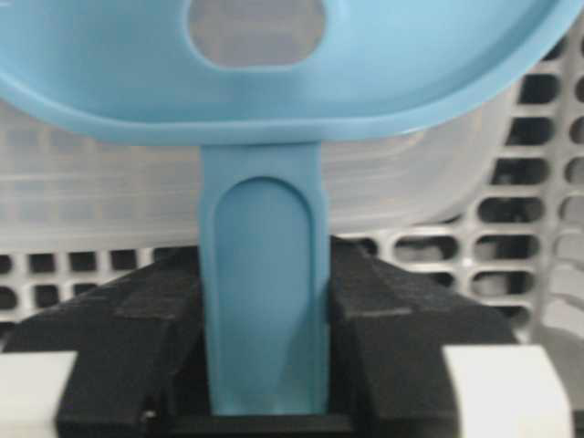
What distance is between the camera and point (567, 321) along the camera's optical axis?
0.218 m

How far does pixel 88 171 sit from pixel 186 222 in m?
0.023

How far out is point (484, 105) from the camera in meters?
0.114

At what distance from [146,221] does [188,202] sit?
0.40 inches

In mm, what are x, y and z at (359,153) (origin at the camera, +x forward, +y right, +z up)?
(118, 16, 12)

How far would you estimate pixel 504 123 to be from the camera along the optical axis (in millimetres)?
115

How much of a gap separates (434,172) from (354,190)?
1.7cm

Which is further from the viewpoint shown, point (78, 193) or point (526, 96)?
point (526, 96)

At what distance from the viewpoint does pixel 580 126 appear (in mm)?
199

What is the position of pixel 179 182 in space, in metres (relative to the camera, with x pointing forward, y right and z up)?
(0.120, -0.021, 0.007)

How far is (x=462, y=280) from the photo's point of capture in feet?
0.702

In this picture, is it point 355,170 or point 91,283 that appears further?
point 91,283

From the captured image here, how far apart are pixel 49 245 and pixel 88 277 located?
9.1cm

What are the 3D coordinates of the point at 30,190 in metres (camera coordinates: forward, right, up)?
(0.120, -0.052, 0.005)

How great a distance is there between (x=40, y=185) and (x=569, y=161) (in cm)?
17.3

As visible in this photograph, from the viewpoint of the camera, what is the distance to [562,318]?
0.218 metres

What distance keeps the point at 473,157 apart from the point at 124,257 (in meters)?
0.137

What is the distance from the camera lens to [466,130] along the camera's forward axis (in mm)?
117

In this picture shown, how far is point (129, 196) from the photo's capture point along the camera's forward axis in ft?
0.396

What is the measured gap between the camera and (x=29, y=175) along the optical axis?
119 millimetres
